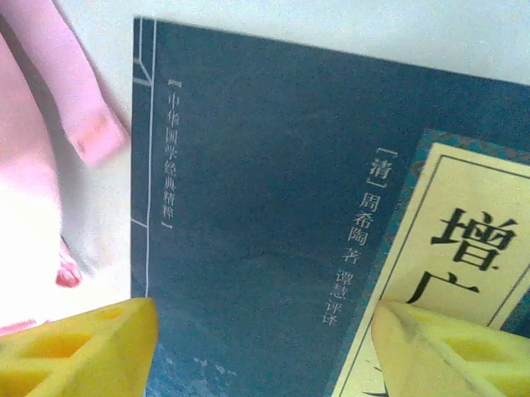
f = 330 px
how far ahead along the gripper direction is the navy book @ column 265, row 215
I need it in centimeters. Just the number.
1.3
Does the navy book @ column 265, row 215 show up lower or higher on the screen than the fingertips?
higher
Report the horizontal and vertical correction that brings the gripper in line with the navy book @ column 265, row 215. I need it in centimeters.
0.1 to the left, 2.6 up
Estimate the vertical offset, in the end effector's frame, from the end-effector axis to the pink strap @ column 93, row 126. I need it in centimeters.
4.4 up
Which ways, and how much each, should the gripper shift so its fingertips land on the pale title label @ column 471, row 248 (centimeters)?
4.9 to the right, 2.6 up, 0.4 back
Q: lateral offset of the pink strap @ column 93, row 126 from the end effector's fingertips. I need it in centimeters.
6.3 to the left
